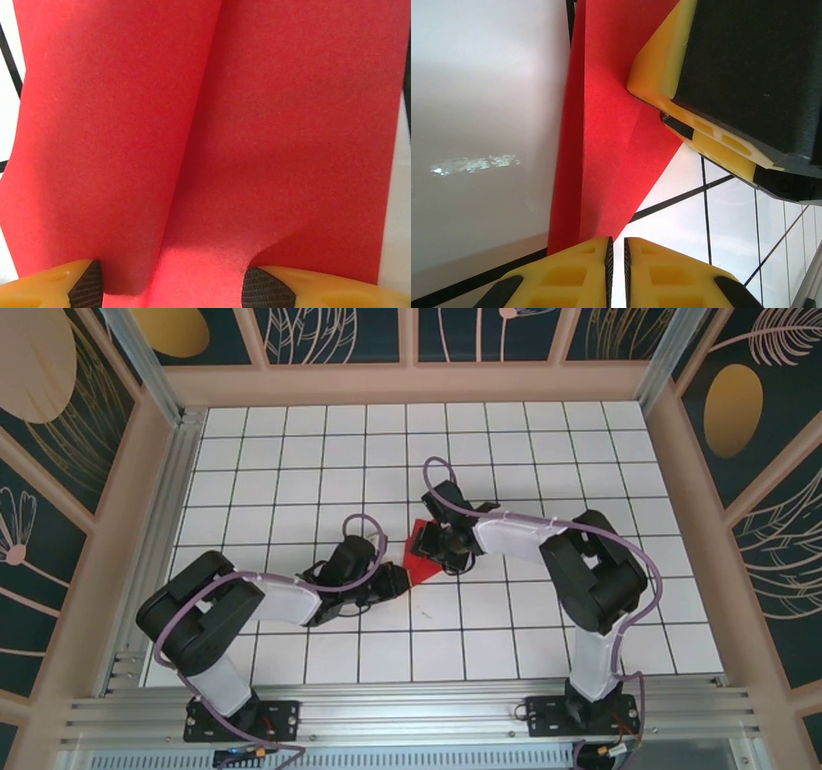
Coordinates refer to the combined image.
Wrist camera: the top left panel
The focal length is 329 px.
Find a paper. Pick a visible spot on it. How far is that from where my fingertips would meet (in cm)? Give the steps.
Where the fingertips would meet: at (181, 274), depth ≈ 9.3 cm
Paper: at (241, 100), depth ≈ 6.8 cm
Forward = object depth - fingertip depth = 6.8 - 9.3 = -2.5 cm
Right of the fingertips ≈ 1.2 cm
Down from the fingertips ≈ -4.5 cm
Straight-line distance = sqrt(forward^2 + right^2 + down^2) = sqrt((-2.5)^2 + 1.2^2 + (-4.5)^2) = 5.3 cm
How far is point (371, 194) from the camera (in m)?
0.064
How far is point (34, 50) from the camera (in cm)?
8.2
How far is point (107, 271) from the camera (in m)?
0.095
